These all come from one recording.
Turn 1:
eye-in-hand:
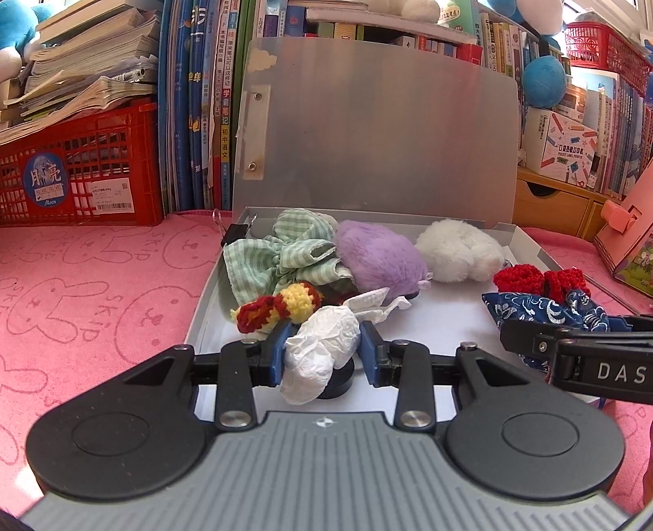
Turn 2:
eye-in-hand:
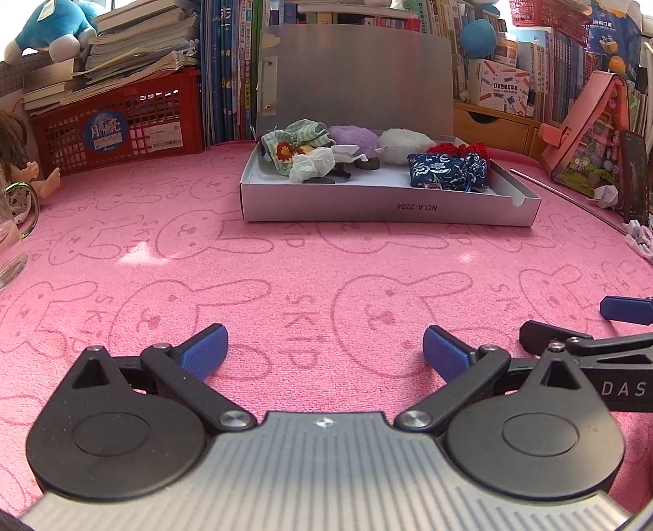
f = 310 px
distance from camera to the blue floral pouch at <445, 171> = 30.1 centimeters
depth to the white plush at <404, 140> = 37.4 centimeters
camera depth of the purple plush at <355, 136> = 33.6 centimeters
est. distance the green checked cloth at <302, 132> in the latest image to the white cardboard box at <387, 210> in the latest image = 15.4 centimeters
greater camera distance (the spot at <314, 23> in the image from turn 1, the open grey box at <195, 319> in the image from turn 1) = the spot at <314, 23> in the image from turn 1
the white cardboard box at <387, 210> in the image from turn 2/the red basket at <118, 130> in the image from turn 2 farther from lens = the red basket
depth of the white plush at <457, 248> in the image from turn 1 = 23.9 centimeters
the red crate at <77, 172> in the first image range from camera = 27.0 centimeters
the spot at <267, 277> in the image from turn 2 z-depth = 20.1 centimeters
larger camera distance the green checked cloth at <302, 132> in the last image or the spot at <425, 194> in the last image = the green checked cloth at <302, 132> in the last image
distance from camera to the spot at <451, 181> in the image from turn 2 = 30.2 centimeters
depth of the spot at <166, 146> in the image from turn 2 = 43.4 centimeters
